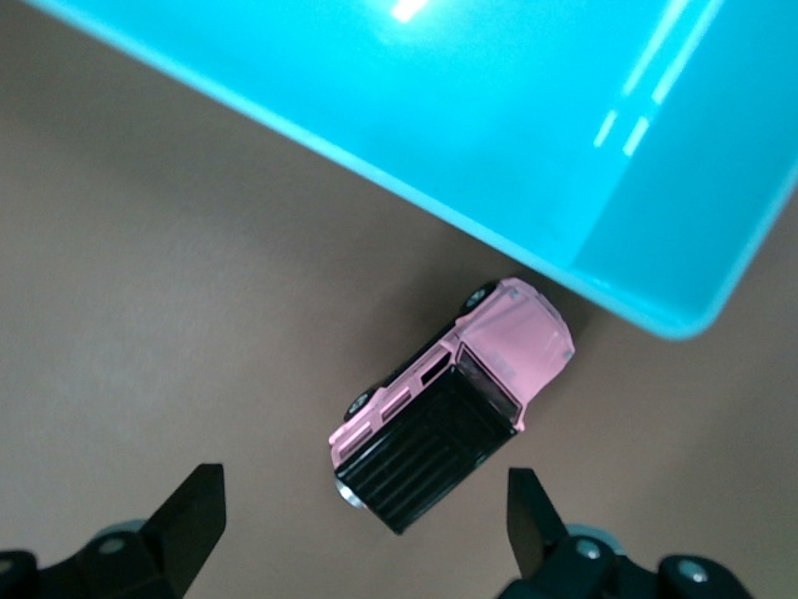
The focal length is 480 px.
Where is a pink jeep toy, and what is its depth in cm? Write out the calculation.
Pixel: (419, 431)
Opposite edges: (409, 359), (493, 452)
Size in the image = √((493 − 409)² + (452 − 359)²) = 125 px
True size ≈ 6.1 cm
Distance = focal length × true size / size in the image = 480 × 6.1 / 125 = 23.4 cm
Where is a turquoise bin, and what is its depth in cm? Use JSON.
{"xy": [611, 140], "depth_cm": 23.8}
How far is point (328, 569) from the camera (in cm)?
26.9
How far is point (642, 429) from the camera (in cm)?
26.3
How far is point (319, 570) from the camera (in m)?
0.27
